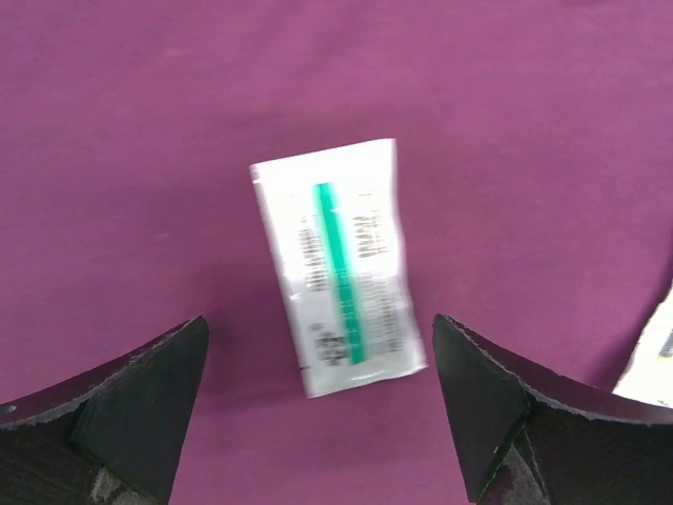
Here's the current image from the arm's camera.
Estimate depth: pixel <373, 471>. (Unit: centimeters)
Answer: 18 cm, roughly.
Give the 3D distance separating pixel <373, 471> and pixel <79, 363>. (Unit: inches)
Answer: 5 in or so.
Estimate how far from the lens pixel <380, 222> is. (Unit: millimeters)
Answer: That's 156 mm.
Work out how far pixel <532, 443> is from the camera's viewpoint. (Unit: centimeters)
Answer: That's 8 cm.
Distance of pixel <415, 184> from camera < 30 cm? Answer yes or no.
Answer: Yes
